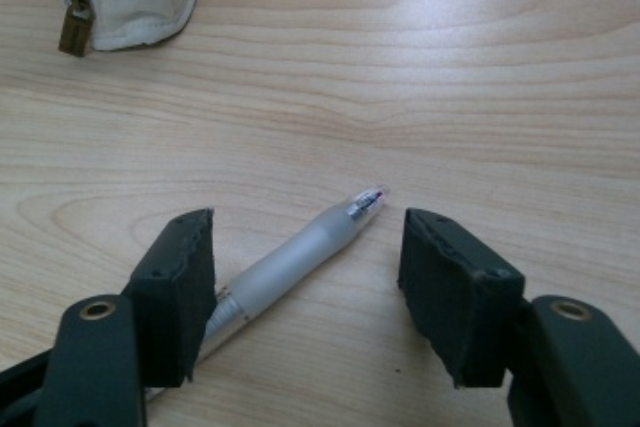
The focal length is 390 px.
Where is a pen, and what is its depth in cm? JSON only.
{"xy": [292, 259], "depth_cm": 10.7}
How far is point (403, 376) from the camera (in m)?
0.097
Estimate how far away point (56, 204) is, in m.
0.134
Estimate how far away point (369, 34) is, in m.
0.155
